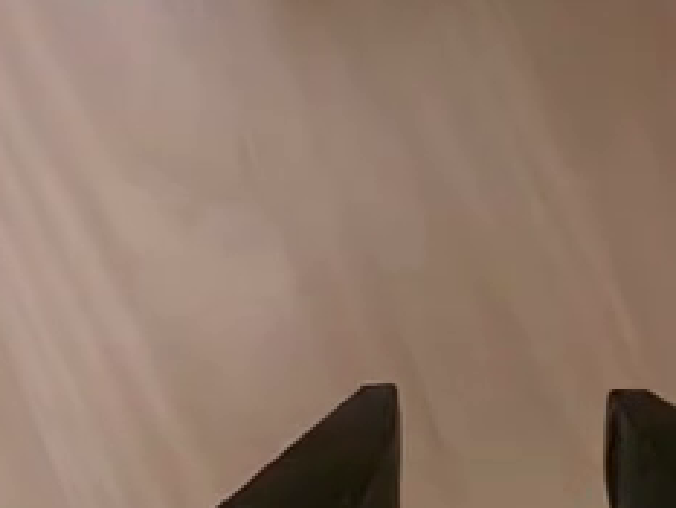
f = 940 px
<question>Estimate, in the real 3D scene, the distance from pixel (332, 47) to pixel (97, 416). Tell me briefly.</question>
<answer>Straight-line distance, pixel (332, 47) to pixel (97, 416): 6.8 cm.</answer>
<question>Estimate, in the real 3D scene, the distance from pixel (210, 36) to pixel (497, 355). Tell me briefly.</question>
<answer>Straight-line distance, pixel (210, 36) to pixel (497, 355): 6.7 cm.</answer>
<question>Estimate, in the real 3D scene, the distance from pixel (53, 265) to pixel (607, 207). Tell me briefly.</question>
<answer>Straight-line distance, pixel (53, 265) to pixel (607, 207): 8.7 cm.</answer>
<question>Depth reading at pixel (97, 416)? Use a full sentence.</question>
<answer>The scene depth at pixel (97, 416) is 15.0 cm.</answer>
<question>How far back from the lens is pixel (53, 265)? Use a full sentence.</question>
<answer>Along the camera's viewing axis, pixel (53, 265) is 15.2 cm out.</answer>
<question>Find the depth of pixel (497, 355). Use a full sentence.</question>
<answer>Pixel (497, 355) lies at roughly 14.5 cm from the camera.</answer>
<question>Estimate how far from the lens pixel (607, 207) is. Use a full sentence.</question>
<answer>In this image, the depth of pixel (607, 207) is roughly 14.4 cm.</answer>
<question>How far does the camera sit from pixel (410, 364)? Use a full sentence.</question>
<answer>Measured from the camera, pixel (410, 364) is 14.6 cm away.</answer>
